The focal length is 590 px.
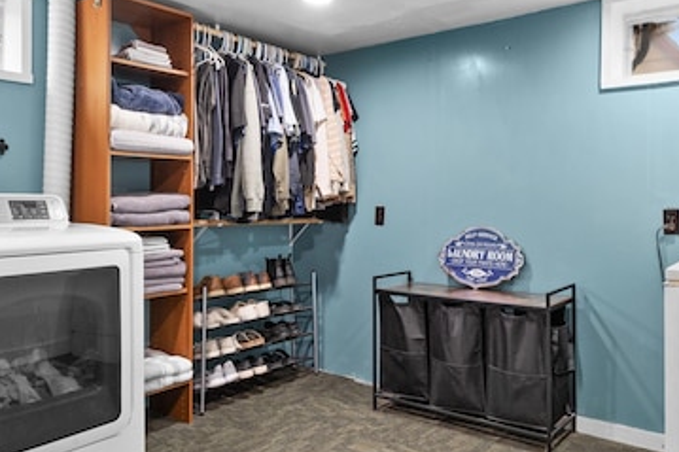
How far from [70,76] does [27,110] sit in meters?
0.27

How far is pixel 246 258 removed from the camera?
4053 mm

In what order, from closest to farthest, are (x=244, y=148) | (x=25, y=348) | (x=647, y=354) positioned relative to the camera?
(x=25, y=348)
(x=647, y=354)
(x=244, y=148)

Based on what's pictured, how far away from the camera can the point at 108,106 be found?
2.95 meters

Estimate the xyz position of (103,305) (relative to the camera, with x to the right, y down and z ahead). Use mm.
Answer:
(-924, 309, 2469)

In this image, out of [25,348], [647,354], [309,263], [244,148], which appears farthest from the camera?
[309,263]

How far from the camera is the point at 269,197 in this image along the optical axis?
3.54 metres

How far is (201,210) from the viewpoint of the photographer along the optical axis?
3.53m

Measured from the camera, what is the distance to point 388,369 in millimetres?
3437

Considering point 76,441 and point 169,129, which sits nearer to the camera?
point 76,441

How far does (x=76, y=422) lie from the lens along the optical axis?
2.35 m

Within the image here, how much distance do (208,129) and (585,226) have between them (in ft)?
7.00

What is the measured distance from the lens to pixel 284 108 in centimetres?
353

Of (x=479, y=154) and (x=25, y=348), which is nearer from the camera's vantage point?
(x=25, y=348)

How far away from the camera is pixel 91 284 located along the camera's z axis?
243 cm

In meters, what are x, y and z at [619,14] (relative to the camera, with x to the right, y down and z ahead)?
(1.45, -1.10, 2.85)

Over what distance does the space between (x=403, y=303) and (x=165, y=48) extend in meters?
1.97

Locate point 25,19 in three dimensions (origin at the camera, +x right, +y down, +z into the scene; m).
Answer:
(-1.55, -1.04, 3.07)

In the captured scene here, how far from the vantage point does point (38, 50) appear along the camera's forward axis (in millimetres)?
3123

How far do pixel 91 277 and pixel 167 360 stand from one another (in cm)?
92

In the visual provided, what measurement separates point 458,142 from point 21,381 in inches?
97.4

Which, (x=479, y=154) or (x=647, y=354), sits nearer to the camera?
(x=647, y=354)

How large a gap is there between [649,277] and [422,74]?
182 cm
